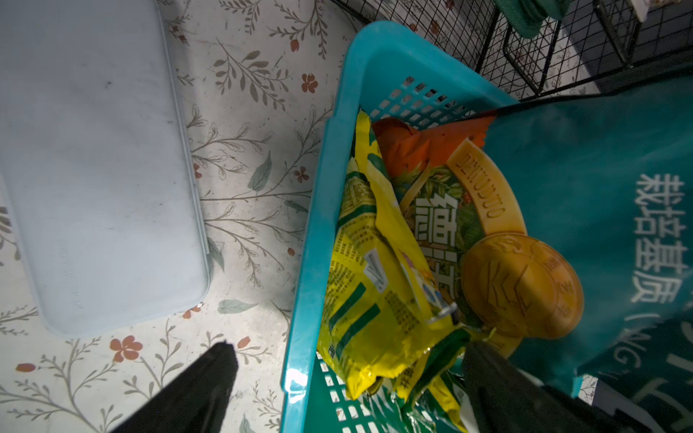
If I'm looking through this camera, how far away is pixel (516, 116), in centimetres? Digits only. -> 13.8
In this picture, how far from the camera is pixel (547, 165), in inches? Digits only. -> 4.6
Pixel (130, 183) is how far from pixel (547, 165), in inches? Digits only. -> 9.3
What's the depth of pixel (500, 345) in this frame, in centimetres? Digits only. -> 13.2
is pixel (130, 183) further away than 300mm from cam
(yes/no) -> no
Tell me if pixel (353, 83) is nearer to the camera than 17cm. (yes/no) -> yes
